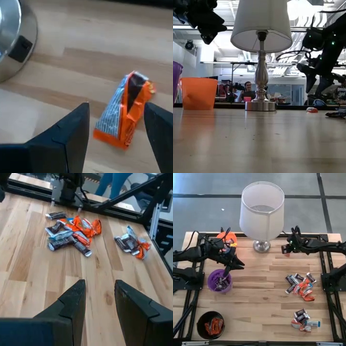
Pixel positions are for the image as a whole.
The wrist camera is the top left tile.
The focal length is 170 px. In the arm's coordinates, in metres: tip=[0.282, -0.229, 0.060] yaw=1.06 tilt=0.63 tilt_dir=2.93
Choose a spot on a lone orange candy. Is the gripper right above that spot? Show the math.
Lone orange candy: pixel (123, 111)
Where the gripper would land: (126, 113)
Gap right in the image ≈ -0.003 m
Gap up in the image ≈ 0.001 m
Image right, in the arm's axes = (cos(yaw), sin(yaw)) = (cos(1.06), sin(1.06)) = (0.489, 0.872)
Image up, in the arm's axes = (-sin(yaw), cos(yaw)) = (-0.872, 0.489)
Move = gap right × image right + gap up × image up = -0.003 × (0.489, 0.872) + 0.001 × (-0.872, 0.489) = (-0.002, -0.002) m
New position = tip + move = (0.282, -0.229) + (-0.002, -0.002) = (0.280, -0.231) m
Length of the move = √((-0.002)² + (-0.002)²) = 0.003 m
Lined up (within 0.02 m)? 0.003 < 0.02, so yes
